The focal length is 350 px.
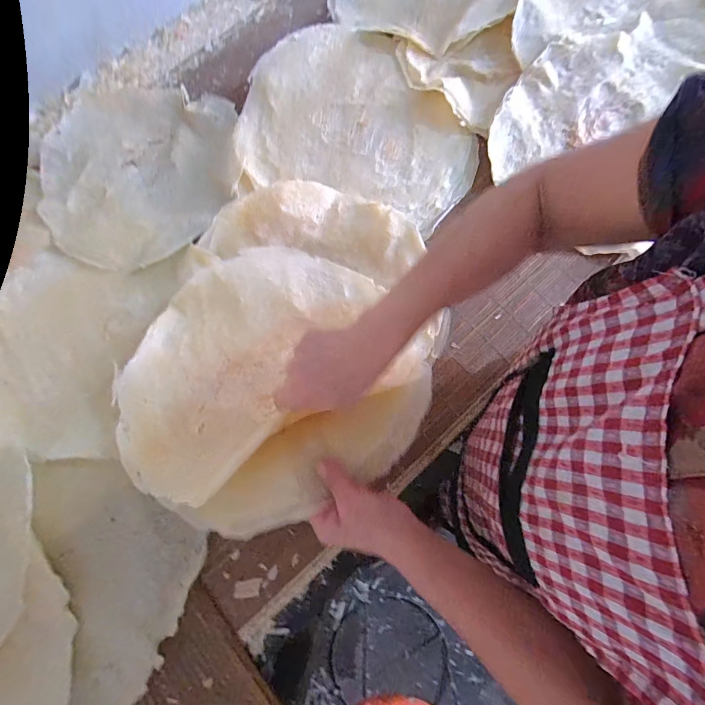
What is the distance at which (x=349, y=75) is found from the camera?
1.932 feet

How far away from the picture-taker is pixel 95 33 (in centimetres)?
58.5

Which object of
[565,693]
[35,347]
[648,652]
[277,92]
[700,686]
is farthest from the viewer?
[277,92]

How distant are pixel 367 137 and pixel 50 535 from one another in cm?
68.6

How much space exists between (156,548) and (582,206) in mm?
546

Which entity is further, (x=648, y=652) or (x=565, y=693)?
(x=565, y=693)

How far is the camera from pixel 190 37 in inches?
25.24

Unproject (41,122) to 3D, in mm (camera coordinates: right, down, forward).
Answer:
(-533, -394, 605)

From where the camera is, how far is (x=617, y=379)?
21.6 cm

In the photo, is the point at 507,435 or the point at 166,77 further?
the point at 166,77

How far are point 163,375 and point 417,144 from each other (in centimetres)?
50.8

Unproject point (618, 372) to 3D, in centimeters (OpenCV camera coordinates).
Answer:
(16.3, 1.2, 21.6)

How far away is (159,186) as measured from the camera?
1.879 feet

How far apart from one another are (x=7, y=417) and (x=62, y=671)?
294 millimetres

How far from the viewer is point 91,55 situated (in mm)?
597

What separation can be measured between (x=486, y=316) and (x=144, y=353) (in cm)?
45.9

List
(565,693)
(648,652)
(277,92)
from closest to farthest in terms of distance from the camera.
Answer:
(648,652) < (565,693) < (277,92)

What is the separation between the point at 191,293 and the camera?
1.583 feet

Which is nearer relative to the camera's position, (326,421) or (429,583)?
(429,583)

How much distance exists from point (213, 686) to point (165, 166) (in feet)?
2.33

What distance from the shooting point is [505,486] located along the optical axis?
0.964 feet

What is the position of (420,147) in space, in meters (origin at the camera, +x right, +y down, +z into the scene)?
(0.106, -0.322, 0.555)

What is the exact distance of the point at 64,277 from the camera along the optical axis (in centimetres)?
52.0
